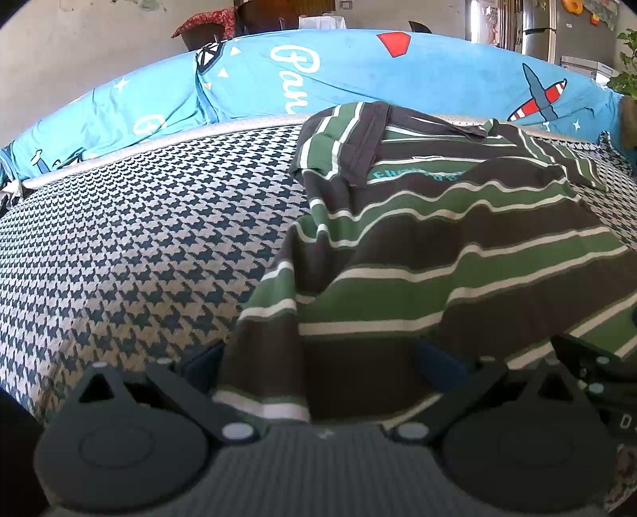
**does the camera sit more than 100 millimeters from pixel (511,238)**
Yes

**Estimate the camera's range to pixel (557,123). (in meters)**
0.407 meters

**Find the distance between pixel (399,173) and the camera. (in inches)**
11.1 inches

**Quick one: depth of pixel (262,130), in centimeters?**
41.6 centimeters

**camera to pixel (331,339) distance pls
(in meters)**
0.142 meters

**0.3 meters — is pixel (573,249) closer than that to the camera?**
Yes

